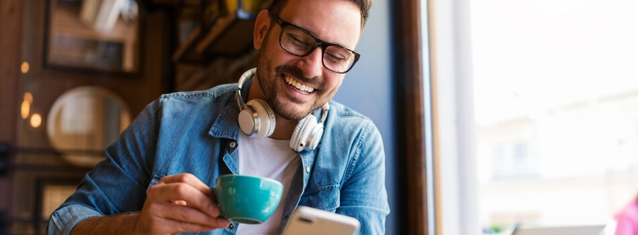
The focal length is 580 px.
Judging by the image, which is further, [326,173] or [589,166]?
[326,173]

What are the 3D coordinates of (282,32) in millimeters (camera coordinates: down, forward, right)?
(-171, 1173, -74)

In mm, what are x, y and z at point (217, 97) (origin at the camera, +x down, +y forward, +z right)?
(-47, 1348, -234)

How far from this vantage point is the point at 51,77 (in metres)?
2.78

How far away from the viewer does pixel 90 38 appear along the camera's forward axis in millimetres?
2881

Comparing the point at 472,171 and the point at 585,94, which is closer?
the point at 585,94

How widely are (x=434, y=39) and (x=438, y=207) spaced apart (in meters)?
0.40

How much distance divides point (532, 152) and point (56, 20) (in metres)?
2.43

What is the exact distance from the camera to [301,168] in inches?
49.6

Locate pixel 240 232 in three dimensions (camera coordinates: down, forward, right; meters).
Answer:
(0.24, 1.20, -0.16)

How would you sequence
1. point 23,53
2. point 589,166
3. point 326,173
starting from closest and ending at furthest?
point 589,166 → point 326,173 → point 23,53

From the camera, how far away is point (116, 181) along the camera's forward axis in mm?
1194

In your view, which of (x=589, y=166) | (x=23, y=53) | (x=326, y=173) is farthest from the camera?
(x=23, y=53)

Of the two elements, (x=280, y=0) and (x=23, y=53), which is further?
(x=23, y=53)

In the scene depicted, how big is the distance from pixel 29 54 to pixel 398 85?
1.99 metres

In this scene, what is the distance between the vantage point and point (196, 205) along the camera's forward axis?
819 millimetres

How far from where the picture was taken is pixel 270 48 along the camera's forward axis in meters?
1.22

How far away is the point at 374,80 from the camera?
1.52m

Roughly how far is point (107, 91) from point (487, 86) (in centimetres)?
214

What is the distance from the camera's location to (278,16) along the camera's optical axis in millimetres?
1244

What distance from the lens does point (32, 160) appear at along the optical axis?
2.69m

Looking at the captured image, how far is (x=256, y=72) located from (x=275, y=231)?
354mm

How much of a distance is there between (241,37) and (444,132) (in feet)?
3.14
